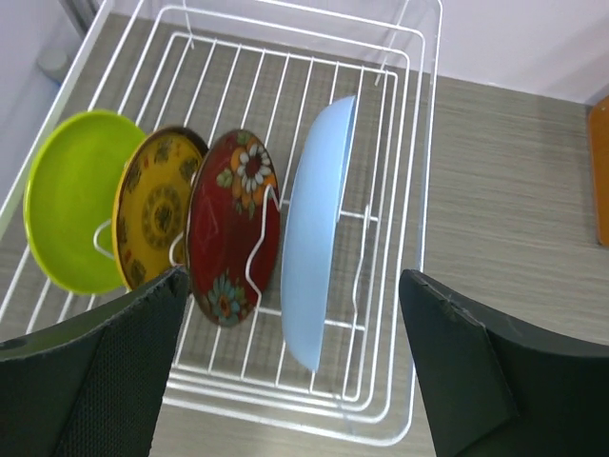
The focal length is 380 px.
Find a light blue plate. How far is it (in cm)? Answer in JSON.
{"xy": [316, 197], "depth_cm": 18.7}
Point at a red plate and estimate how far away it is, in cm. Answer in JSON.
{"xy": [235, 173], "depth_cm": 29.9}
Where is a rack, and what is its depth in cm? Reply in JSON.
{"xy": [210, 80], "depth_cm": 44.1}
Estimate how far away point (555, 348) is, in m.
0.07
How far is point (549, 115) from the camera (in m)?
0.47
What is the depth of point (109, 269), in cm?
31.9
